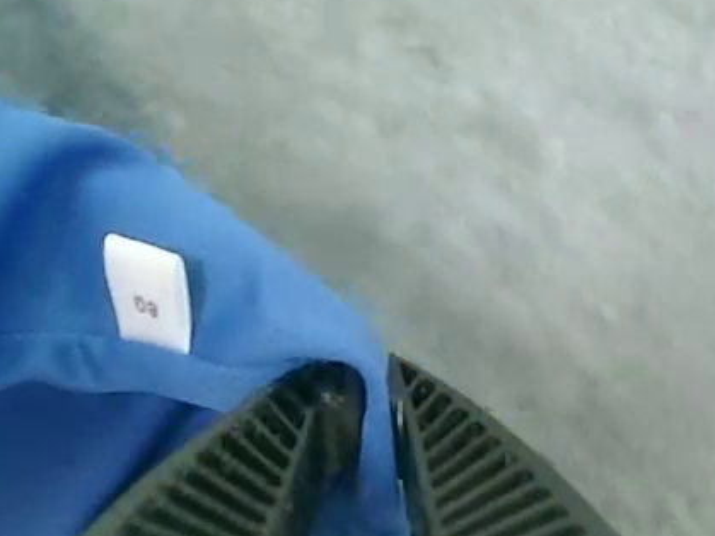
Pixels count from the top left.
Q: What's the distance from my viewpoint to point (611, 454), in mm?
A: I'd say 222mm.
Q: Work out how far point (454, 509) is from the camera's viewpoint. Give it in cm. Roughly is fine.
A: I'd say 9cm.
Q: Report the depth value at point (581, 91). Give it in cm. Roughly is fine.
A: I'd say 23cm.
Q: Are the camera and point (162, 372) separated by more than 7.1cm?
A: yes
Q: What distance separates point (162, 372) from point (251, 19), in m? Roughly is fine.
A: Estimated: 0.12m.
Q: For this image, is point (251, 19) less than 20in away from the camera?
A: yes
